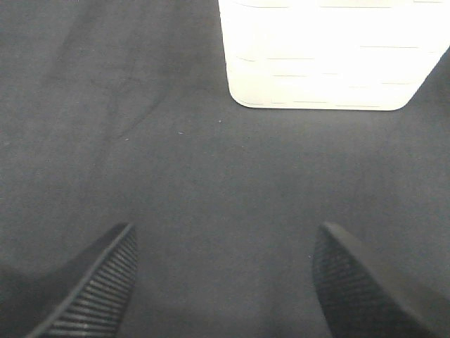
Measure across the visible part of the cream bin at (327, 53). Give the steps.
True span ≈ 21.0 cm
Edges: (224, 55), (442, 55)
Span in the image = 442 − 224 = 218 px
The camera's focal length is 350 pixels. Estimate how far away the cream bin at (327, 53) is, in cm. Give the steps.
Depth = focal length × true span / span in the image = 350 × 21.0 / 218 = 33.7 cm
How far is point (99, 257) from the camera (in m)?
0.090
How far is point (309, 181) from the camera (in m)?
0.370
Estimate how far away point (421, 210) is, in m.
0.349
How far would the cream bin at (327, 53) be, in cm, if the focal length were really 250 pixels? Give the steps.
Depth = focal length × true span / span in the image = 250 × 21.0 / 218 = 24.1 cm
